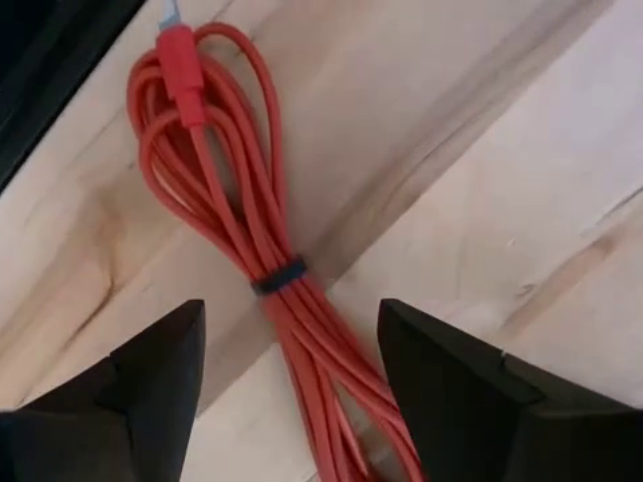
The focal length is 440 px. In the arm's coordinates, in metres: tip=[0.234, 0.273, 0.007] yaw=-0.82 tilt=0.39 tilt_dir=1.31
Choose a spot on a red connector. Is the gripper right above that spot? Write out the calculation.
Red connector: at (176, 40)
Spot straight below the gripper: (300, 315)
Offset right in the picture ≈ -0.028 m
Offset up in the picture ≈ 0.066 m
Picture right, in the arm's axes = (cos(yaw), sin(yaw)) = (cos(-0.82), sin(-0.82)) = (0.682, -0.731)
Picture up, in the arm's axes = (-sin(yaw), cos(yaw)) = (0.731, 0.682)
Move = offset right × picture right + offset up × picture up = -0.028 × (0.682, -0.731) + 0.066 × (0.731, 0.682) = (0.029, 0.065) m
New position = tip + move = (0.234, 0.273) + (0.029, 0.065) = (0.263, 0.338) m
Distance to move = √(0.029² + 0.065²) = 0.071 m
Lined up (within 0.02 m)? 0.071 ≥ 0.02, so no
